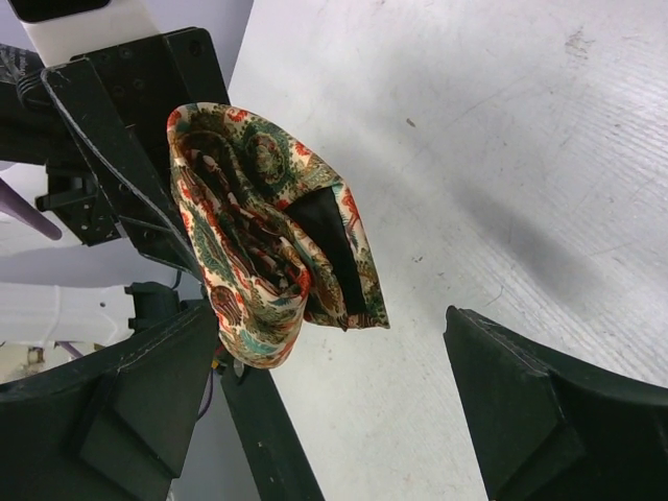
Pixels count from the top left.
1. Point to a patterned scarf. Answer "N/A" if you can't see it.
<271, 246>
